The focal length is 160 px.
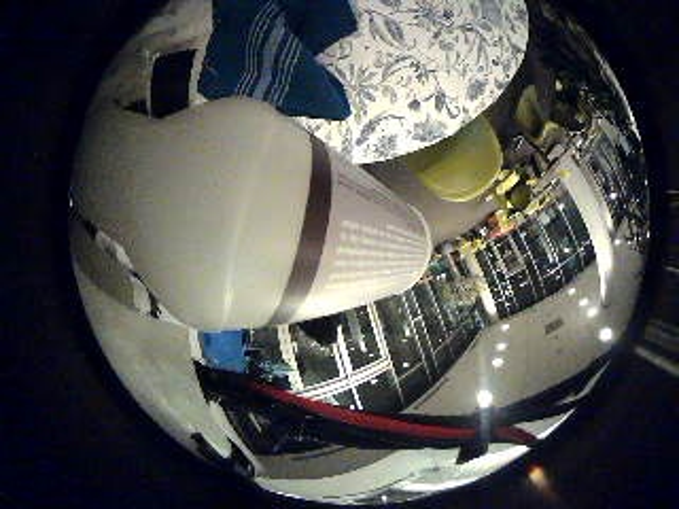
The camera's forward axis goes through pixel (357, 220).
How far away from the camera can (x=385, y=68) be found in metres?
0.235

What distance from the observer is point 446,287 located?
392.3cm

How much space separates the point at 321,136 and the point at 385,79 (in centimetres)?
18.3

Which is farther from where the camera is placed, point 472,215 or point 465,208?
point 472,215

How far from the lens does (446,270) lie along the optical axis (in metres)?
4.032

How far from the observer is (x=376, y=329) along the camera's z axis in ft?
10.931

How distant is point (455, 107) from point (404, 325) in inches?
181.12

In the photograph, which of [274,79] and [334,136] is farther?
[334,136]

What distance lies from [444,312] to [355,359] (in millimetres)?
2707

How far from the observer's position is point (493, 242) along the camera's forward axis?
4.045 metres

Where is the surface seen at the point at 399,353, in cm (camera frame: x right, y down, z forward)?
(105.3, 368.1, 328.7)

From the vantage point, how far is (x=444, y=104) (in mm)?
324

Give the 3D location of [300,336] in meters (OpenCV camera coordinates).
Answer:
(-1.385, 2.817, 2.968)

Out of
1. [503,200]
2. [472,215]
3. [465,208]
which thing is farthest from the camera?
[472,215]

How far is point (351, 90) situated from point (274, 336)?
4.529m

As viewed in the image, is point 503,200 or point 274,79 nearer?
point 274,79

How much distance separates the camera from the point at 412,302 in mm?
3800

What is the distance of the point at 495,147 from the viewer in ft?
1.763

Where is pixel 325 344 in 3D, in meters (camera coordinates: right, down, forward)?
(-0.383, 1.447, 1.431)

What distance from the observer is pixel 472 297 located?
362.8 cm

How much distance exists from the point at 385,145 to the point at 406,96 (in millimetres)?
136

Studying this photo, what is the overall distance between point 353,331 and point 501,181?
4245 millimetres

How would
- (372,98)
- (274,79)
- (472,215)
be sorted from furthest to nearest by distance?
(472,215) > (372,98) > (274,79)
